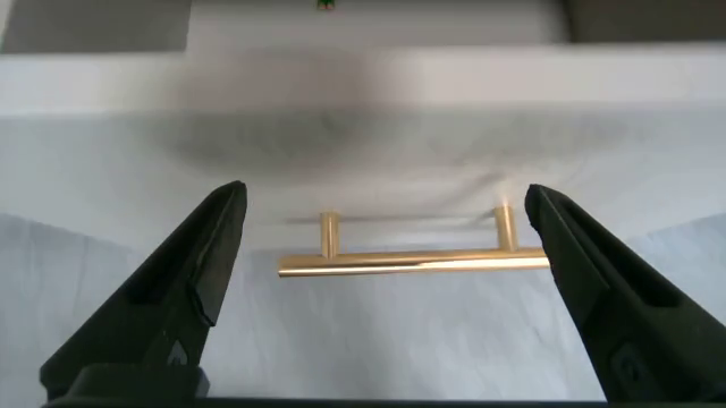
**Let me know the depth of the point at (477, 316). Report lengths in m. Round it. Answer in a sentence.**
The camera is separated from the point at (477, 316) by 0.51 m.

